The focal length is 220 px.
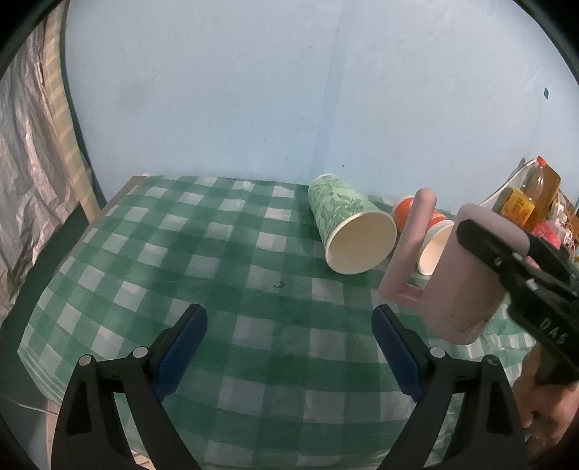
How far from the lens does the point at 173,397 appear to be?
13.0cm

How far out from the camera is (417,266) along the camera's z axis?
0.26 metres

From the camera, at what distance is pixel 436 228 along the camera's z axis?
0.23 meters

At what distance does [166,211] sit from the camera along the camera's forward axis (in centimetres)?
28.6

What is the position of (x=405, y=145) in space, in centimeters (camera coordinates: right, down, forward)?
(21.3, -17.8, 33.4)

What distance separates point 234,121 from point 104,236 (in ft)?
0.87

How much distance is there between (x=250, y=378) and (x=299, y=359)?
0.05m

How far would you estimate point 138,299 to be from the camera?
0.609 ft

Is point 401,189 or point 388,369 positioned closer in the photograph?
point 388,369

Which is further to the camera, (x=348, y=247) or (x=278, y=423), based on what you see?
(x=348, y=247)

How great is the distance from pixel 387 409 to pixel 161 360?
188 mm

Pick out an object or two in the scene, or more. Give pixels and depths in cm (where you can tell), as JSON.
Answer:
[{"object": "orange paper cup", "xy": [431, 234], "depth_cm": 23.4}, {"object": "mug", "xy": [467, 286], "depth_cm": 10.9}, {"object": "table", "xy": [217, 252], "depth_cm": 24.8}, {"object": "green paper cup", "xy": [347, 231]}]

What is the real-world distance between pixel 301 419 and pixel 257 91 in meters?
0.40

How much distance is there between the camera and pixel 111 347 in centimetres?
14.2

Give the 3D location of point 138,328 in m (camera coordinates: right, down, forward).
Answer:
(-0.142, 0.080, 0.165)

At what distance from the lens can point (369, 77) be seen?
257 mm

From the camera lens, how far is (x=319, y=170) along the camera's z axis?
37.7 centimetres

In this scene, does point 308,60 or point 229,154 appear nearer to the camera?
point 308,60
